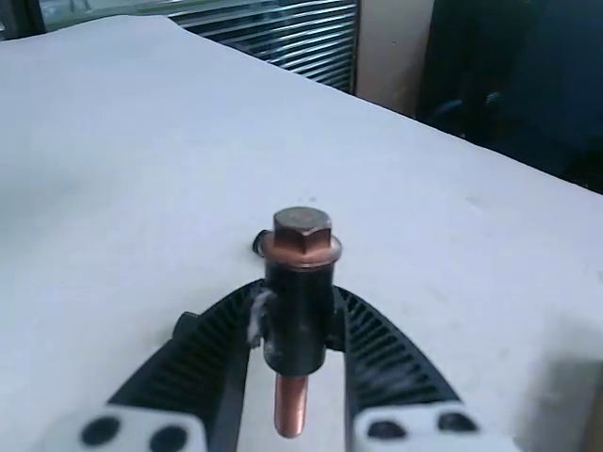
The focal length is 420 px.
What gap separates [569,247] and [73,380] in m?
0.356

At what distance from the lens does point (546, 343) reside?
26.5 cm

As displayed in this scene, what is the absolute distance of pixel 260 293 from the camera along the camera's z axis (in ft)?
0.387

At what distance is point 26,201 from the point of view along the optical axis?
323 millimetres

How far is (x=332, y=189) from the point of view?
14.80 inches

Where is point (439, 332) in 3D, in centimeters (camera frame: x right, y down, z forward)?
(8.0, 6.6, 26.4)

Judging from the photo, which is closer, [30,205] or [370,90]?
[30,205]

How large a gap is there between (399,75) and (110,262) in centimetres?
164.7

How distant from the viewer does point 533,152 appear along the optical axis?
609 millimetres

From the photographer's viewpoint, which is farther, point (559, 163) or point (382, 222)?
point (559, 163)

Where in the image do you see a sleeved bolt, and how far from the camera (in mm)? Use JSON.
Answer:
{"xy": [297, 321], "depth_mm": 117}

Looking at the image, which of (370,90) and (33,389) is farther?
(370,90)

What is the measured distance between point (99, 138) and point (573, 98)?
0.566m

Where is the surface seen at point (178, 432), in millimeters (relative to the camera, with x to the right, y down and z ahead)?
(-23, 36, 74)

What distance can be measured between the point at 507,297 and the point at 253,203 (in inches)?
7.95

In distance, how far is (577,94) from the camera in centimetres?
54.6

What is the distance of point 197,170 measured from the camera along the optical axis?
0.381m

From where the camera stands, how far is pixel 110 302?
258 millimetres
